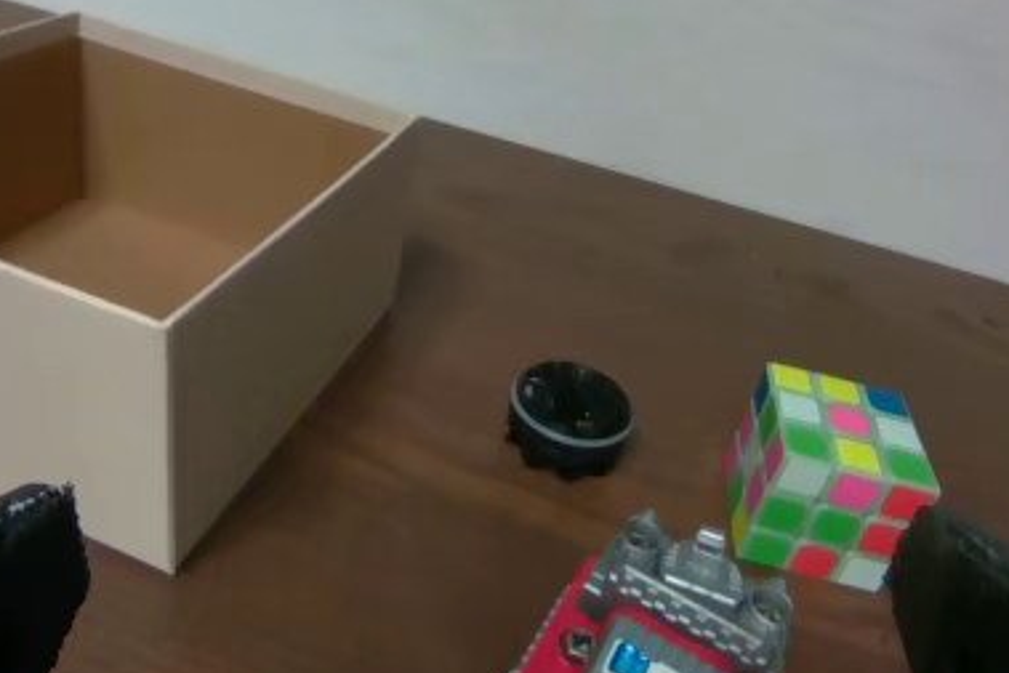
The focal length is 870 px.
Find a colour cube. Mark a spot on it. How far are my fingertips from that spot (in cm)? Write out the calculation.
Where the fingertips would meet: at (477, 566), depth ~ 9.5 cm
Colour cube: at (826, 466), depth ~ 30.0 cm
Forward = object depth - fingertip depth = 30.0 - 9.5 = 20.5 cm
Right of the fingertips ~ 12.1 cm
Down from the fingertips ~ 4.1 cm
Total distance = sqrt(forward**2 + right**2 + down**2) = sqrt(20.5**2 + 12.1**2 + 4.1**2) = 24.2 cm
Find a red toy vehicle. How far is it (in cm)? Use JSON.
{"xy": [656, 655], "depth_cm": 21.0}
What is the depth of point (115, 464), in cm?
26.1
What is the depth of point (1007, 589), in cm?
7.6
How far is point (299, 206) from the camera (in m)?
0.423
